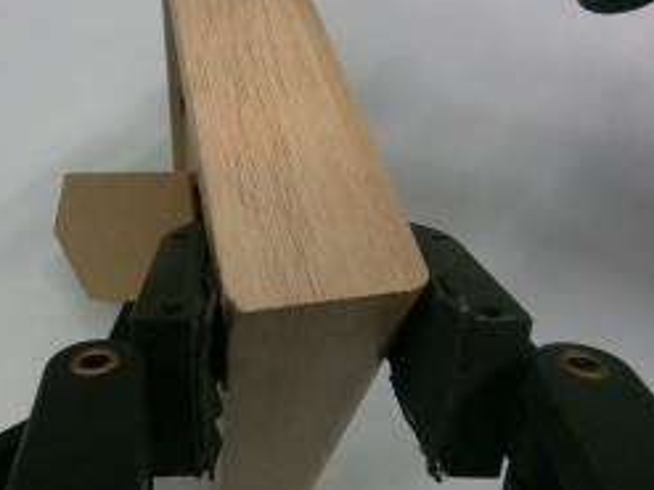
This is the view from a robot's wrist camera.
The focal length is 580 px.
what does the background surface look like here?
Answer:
plain, pale grey-white
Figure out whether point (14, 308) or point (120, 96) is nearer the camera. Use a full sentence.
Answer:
Of point (120, 96) and point (14, 308), the one in front from the camera's view is point (14, 308).
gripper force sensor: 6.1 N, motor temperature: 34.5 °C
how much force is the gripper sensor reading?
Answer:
the gripper force sensor reads 6.1 N.
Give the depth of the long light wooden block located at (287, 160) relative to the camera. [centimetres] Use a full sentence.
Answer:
In this image, the depth of the long light wooden block located at (287, 160) is roughly 7.6 centimetres.
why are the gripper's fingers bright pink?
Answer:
they're not pink, they're black
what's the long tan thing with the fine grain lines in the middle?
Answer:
a piece of wood
